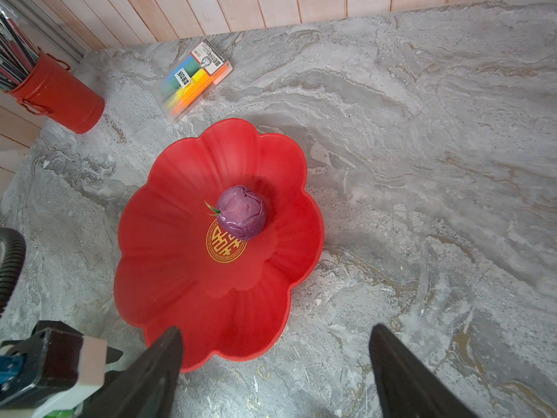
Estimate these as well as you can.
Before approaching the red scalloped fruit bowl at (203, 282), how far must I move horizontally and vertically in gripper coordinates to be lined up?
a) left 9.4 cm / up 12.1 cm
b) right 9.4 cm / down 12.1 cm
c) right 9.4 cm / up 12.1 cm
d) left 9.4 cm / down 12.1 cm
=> d) left 9.4 cm / down 12.1 cm
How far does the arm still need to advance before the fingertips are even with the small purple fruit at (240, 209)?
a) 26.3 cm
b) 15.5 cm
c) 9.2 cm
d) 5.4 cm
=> b) 15.5 cm
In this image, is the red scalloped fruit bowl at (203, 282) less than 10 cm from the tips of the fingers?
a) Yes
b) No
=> b) No
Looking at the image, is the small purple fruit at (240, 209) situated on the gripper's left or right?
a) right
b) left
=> b) left
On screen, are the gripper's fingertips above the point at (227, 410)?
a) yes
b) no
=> a) yes
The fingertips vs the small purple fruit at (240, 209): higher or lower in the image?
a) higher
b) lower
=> b) lower
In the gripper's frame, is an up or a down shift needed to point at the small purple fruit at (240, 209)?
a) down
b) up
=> a) down
